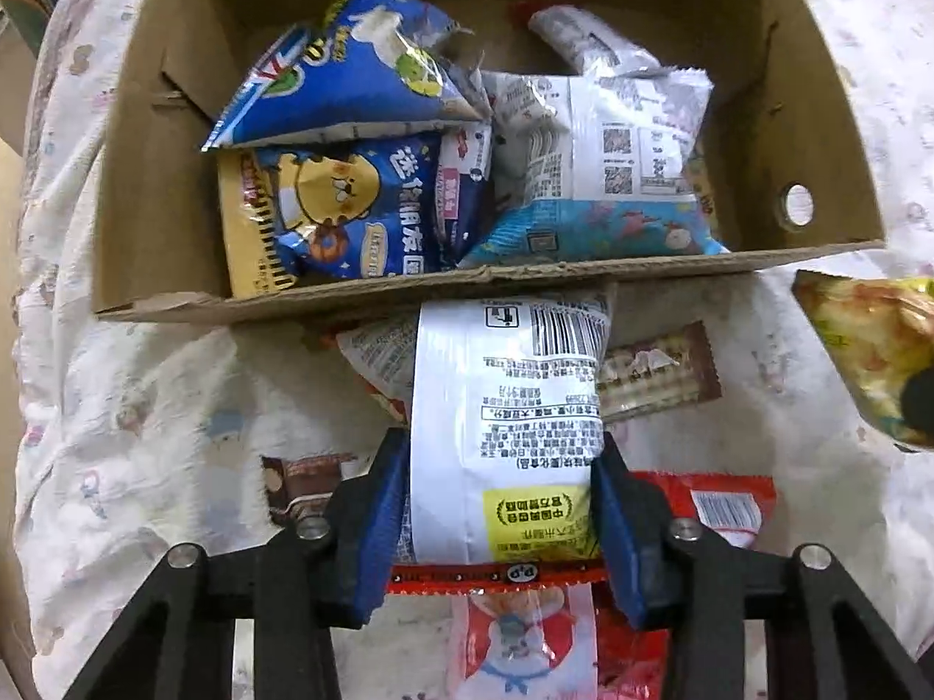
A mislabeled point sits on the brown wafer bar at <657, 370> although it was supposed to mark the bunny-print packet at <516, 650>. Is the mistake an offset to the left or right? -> Right.
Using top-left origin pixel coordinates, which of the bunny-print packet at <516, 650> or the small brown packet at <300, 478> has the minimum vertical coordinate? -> The small brown packet.
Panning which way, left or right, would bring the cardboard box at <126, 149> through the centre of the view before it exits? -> Left.
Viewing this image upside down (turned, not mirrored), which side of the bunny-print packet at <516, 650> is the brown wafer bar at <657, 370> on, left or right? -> Left.
